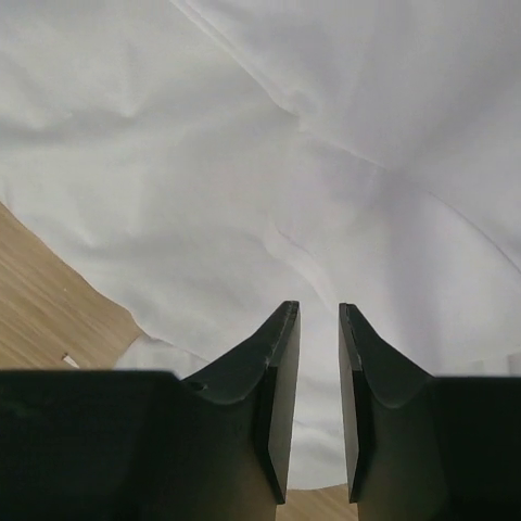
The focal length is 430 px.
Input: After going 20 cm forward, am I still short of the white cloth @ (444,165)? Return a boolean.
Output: False
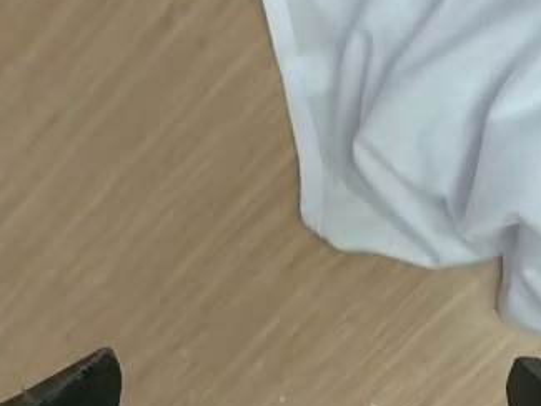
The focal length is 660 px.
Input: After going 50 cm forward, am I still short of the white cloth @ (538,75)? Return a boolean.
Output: False
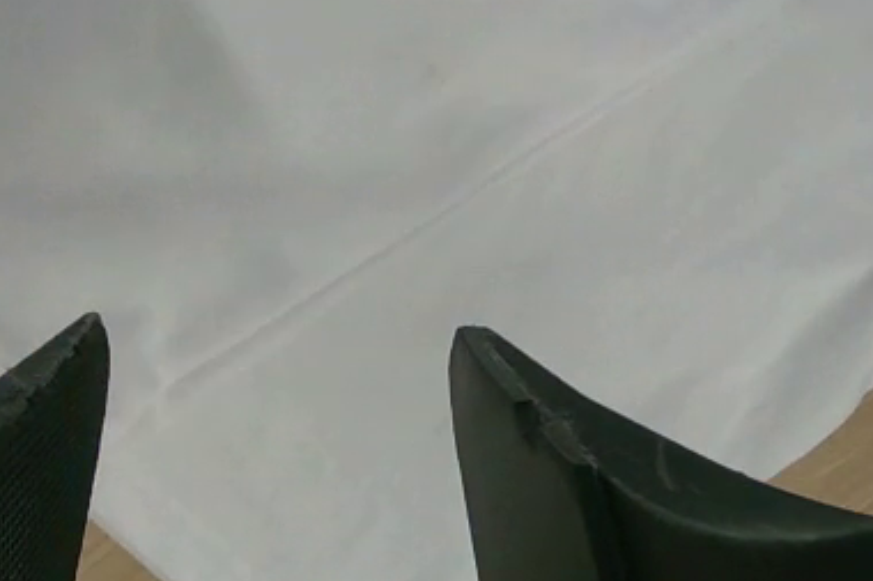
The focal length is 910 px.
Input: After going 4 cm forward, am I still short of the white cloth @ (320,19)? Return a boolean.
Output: True
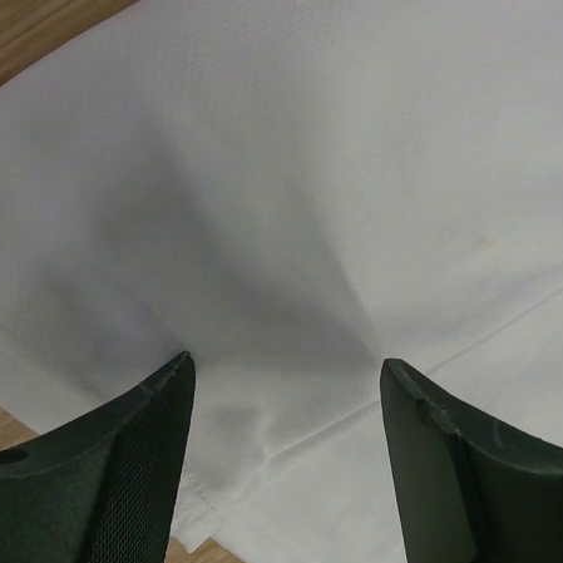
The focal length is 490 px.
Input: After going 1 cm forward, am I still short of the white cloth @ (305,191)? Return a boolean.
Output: True
